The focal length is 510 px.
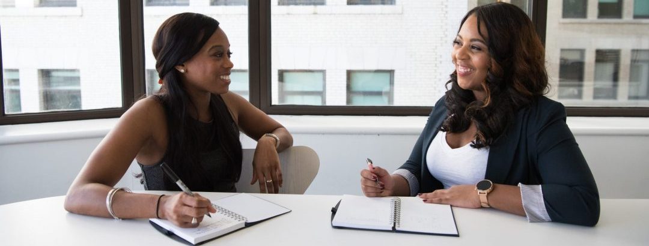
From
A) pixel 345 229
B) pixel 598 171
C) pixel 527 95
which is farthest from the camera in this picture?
pixel 598 171

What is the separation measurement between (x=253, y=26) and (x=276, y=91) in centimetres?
46

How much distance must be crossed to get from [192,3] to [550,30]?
2.37 m

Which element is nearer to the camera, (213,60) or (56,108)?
(213,60)

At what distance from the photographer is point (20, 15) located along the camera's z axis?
2.89 meters

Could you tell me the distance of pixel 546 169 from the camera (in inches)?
57.8

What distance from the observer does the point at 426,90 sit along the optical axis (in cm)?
341

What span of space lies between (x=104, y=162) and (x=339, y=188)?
170cm

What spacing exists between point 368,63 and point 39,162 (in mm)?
2021

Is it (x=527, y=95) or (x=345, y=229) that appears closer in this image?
(x=345, y=229)

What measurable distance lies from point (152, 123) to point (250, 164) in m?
0.45

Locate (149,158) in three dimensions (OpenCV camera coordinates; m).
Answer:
(-0.61, 0.12, 1.77)

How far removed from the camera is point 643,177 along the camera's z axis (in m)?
2.91

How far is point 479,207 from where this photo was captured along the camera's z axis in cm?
147

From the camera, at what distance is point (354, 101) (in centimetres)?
345

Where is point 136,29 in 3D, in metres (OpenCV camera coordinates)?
(-1.19, -0.59, 3.22)

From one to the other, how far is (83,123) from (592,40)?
325 centimetres

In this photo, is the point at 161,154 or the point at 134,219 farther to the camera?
the point at 161,154

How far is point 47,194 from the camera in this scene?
106 inches

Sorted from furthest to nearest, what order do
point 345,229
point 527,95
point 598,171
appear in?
point 598,171 → point 527,95 → point 345,229

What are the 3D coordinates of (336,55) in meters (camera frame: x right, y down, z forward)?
(0.08, -0.45, 3.39)

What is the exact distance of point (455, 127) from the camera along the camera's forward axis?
180 centimetres

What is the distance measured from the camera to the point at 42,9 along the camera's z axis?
2.96m
